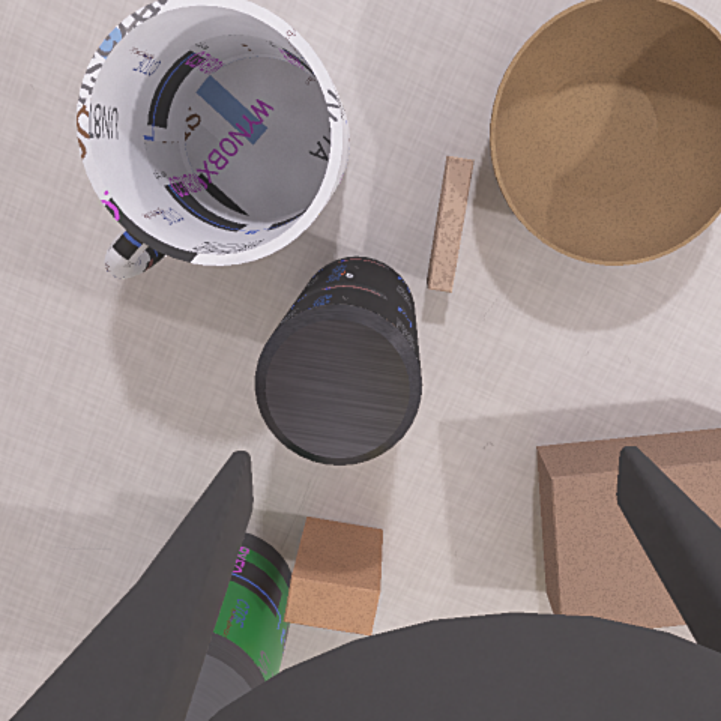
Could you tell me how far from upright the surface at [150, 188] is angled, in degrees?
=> 2
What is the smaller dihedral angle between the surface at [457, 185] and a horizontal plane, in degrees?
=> 0
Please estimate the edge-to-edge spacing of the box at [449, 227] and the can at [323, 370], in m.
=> 0.008
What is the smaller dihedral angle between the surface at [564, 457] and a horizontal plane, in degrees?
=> 90
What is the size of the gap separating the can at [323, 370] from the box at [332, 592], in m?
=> 0.078
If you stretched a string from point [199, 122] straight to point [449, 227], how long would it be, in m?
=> 0.118
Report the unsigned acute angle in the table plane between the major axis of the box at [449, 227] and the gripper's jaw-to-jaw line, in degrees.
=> 81
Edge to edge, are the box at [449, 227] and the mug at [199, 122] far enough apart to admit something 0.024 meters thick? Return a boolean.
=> True
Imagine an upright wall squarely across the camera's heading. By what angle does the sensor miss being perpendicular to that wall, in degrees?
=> 14
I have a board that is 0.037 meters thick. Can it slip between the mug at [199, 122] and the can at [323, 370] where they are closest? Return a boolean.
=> False
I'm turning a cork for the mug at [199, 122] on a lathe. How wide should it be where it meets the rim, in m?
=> 0.076
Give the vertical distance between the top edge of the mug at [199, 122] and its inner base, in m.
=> 0.107
